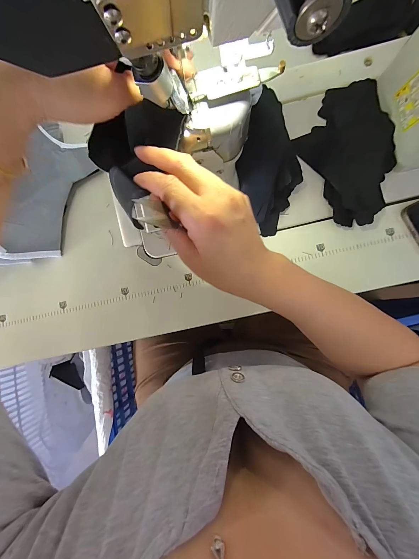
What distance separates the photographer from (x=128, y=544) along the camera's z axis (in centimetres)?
14.9

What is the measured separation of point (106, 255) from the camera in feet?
1.29

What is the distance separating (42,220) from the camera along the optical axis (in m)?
0.37

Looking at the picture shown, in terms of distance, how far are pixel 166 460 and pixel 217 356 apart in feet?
0.84

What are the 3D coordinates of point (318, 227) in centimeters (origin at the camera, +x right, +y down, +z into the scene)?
(16.1, -7.7, 37.1)

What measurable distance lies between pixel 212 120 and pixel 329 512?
0.28 meters

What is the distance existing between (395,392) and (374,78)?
0.41 m

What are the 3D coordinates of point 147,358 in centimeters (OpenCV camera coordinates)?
(-12.4, 15.8, 50.6)

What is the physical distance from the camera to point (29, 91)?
16.3 centimetres

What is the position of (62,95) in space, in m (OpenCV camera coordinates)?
(-0.100, -0.125, 0.172)

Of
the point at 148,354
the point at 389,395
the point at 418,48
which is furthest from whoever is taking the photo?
the point at 148,354

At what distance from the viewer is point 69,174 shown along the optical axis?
389 mm

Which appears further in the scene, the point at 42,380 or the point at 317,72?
the point at 42,380

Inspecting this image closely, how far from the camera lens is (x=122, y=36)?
0.371 feet

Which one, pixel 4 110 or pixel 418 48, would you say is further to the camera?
pixel 418 48

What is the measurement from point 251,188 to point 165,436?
0.31 metres

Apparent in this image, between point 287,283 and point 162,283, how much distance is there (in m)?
0.21

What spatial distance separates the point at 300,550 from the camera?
139 mm

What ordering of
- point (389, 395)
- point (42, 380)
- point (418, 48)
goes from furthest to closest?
point (42, 380)
point (418, 48)
point (389, 395)

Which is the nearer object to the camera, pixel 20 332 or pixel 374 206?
pixel 374 206

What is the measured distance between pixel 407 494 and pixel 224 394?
12.4cm

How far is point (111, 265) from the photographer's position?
1.285 ft

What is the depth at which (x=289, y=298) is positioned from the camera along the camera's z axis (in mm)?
227
